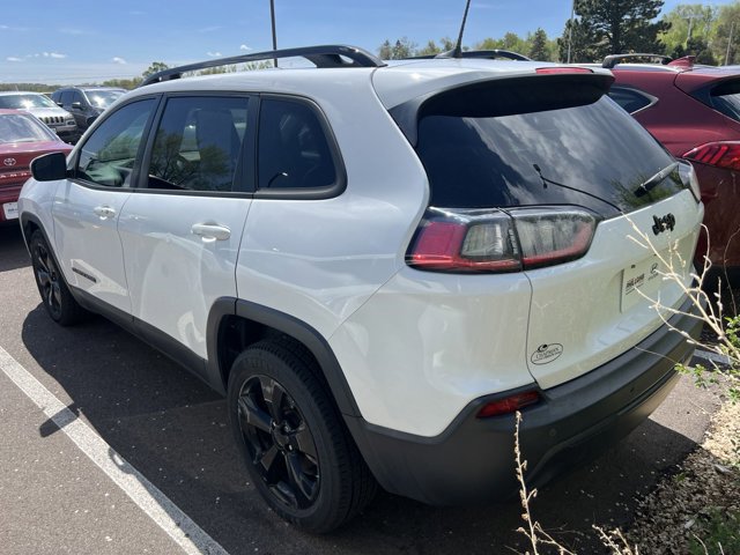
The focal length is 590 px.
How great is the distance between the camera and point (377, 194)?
6.46ft

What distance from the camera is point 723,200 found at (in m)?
3.68

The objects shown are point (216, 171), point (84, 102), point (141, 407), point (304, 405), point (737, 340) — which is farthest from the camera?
point (84, 102)

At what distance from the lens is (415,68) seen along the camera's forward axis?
2.18 metres

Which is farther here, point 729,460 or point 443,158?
point 729,460

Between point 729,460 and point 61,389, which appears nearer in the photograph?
point 729,460

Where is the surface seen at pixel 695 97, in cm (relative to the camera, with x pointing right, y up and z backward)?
(240, 133, -439)

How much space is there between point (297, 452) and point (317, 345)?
0.62m

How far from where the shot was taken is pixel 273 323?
2.22 meters

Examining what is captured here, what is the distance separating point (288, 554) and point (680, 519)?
1.59 metres

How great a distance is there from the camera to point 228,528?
8.28ft

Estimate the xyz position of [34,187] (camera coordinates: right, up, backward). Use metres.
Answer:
(-2.52, 0.67, -4.46)

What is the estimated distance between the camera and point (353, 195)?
204cm

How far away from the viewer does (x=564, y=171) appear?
6.62ft

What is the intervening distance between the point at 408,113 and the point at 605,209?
0.74m

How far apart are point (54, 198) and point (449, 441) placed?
340cm

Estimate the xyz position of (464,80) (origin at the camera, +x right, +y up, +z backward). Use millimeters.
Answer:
(319, 667, -2008)

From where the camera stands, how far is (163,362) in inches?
161

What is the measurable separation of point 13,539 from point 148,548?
0.61 metres

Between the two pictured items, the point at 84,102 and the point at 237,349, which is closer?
the point at 237,349

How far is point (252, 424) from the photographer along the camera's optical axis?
257cm

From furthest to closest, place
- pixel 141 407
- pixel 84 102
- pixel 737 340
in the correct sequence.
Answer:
pixel 84 102
pixel 141 407
pixel 737 340

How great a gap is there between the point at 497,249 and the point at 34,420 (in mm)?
2967
